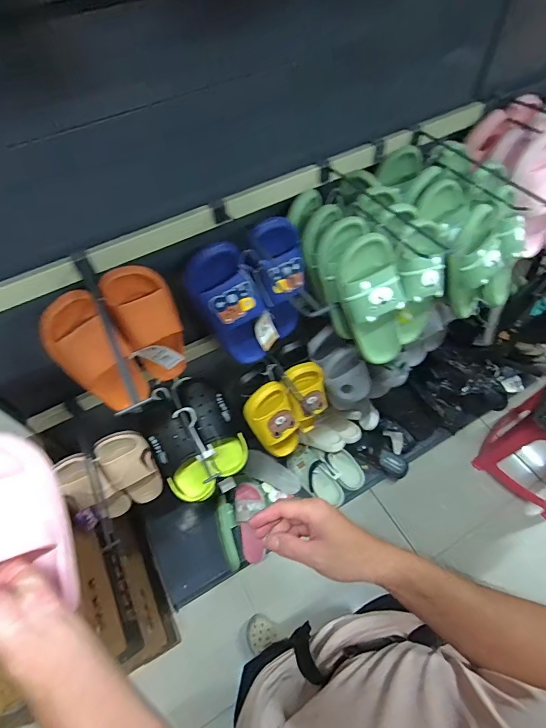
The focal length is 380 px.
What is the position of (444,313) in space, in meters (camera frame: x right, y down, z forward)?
(0.483, -0.141, 1.068)

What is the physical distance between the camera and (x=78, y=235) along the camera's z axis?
1019mm

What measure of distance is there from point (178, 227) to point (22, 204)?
498 mm

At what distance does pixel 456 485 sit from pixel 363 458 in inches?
24.98

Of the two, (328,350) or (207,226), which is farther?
(328,350)

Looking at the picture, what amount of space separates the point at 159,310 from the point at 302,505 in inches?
17.34

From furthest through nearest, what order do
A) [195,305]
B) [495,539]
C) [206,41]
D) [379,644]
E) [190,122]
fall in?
1. [495,539]
2. [190,122]
3. [206,41]
4. [195,305]
5. [379,644]

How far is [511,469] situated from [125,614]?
1.686 metres

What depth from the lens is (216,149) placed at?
1.021m

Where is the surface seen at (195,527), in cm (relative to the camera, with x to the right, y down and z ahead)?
(-29.6, 62.7, 145.2)

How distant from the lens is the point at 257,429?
91.8 cm

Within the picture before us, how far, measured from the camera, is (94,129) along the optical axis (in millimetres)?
936

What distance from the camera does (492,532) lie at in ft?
5.739

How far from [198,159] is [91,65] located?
29.7 cm

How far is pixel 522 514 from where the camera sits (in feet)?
5.426

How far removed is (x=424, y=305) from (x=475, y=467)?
4.250ft

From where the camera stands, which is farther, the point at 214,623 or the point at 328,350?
the point at 214,623

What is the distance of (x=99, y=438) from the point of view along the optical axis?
88.5 cm

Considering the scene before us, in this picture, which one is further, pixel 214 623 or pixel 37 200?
pixel 214 623

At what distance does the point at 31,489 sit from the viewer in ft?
1.440

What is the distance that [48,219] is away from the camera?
96.5cm

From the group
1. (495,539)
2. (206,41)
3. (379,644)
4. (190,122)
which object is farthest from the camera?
(495,539)

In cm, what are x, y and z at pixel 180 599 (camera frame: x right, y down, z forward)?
(-32.6, 83.3, 134.2)
